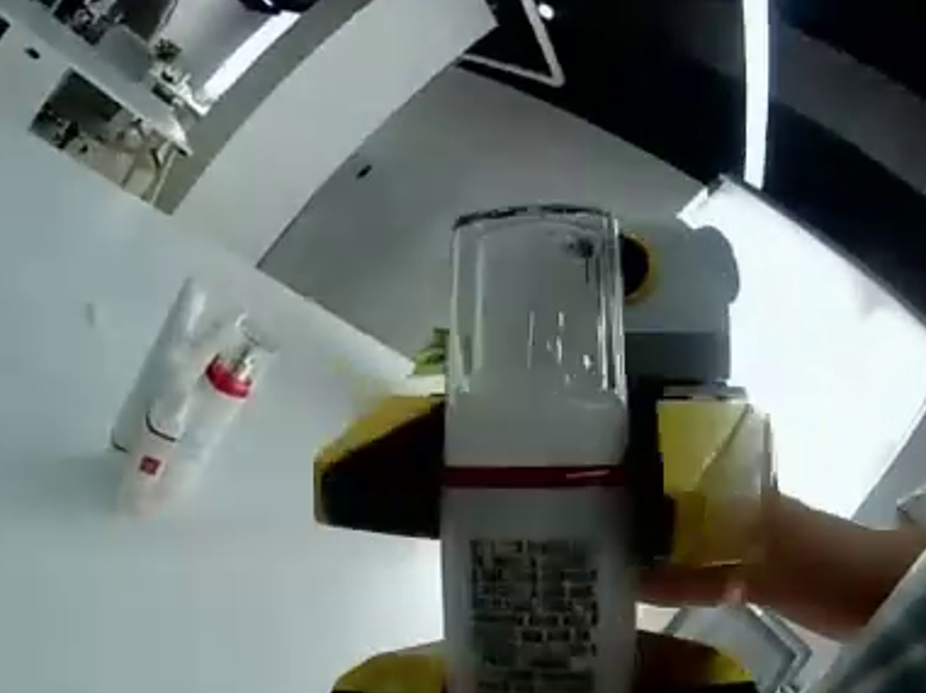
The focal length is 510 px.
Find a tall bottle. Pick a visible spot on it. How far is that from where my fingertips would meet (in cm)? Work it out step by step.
Where the fingertips would meet: at (519, 602), depth: about 12.4 cm
Tall bottle: at (535, 570), depth: about 7.1 cm
Forward = object depth - fingertip depth = 7.1 - 12.4 = -5.3 cm
Right of the fingertips: about 0.3 cm
Down from the fingertips: about -2.7 cm
Distance = sqrt(forward^2 + right^2 + down^2) = sqrt((-5.3)^2 + 0.3^2 + (-2.7)^2) = 6.0 cm
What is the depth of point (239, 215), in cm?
237.0
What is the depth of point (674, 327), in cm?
16.8
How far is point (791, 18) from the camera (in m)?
1.400
